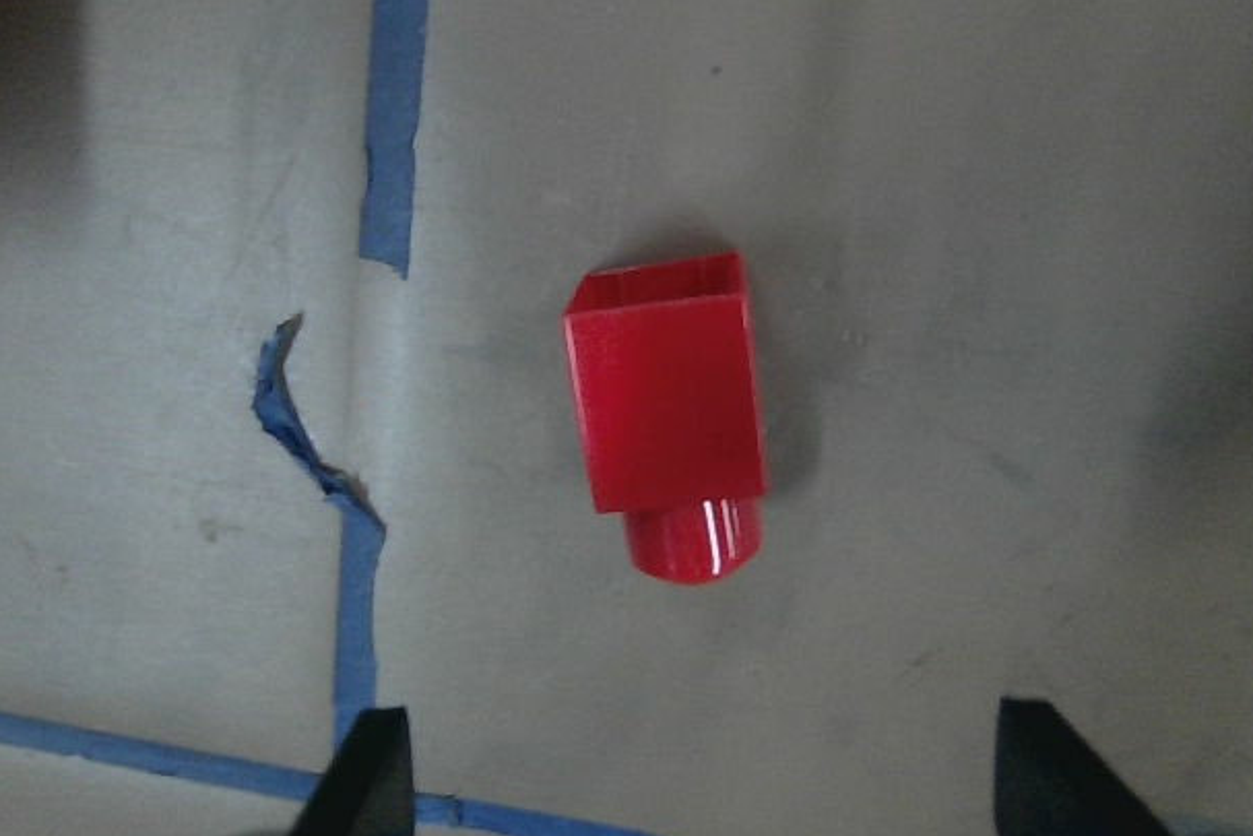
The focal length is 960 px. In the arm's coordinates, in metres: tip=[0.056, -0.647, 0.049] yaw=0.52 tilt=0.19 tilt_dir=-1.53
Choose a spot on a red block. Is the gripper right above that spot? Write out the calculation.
Red block: pixel (657, 337)
Going straight down, the gripper lands at: (702, 580)
Offset right in the image ≈ -0.007 m
Offset up in the image ≈ 0.063 m
Image right, in the arm's axes = (cos(yaw), sin(yaw)) = (cos(0.52), sin(0.52)) = (0.868, 0.497)
Image up, in the arm's axes = (-sin(yaw), cos(yaw)) = (-0.497, 0.868)
Move = offset right * image right + offset up * image up = -0.007 * (0.868, 0.497) + 0.063 * (-0.497, 0.868) = (-0.037, 0.051) m
Goal = tip + move = (0.056, -0.647) + (-0.037, 0.051) = (0.019, -0.596) m
Length of the move = sqrt((-0.037)^2 + 0.051^2) = 0.063 m
Lined up (within 0.02 m)? 0.063 >= 0.02, so no
